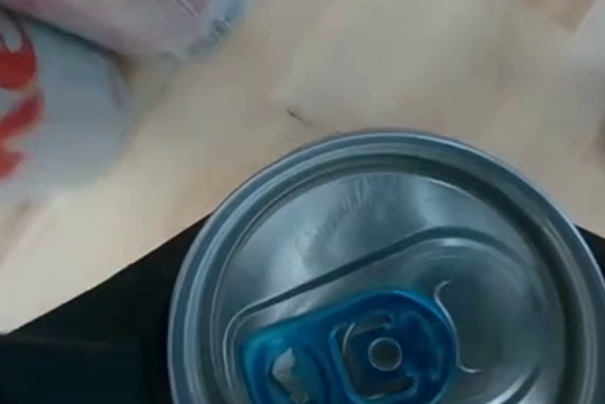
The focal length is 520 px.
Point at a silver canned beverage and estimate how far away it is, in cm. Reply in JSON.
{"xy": [384, 278], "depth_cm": 7.6}
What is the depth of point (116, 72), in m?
0.199
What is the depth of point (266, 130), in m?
0.206
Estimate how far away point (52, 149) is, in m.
0.153
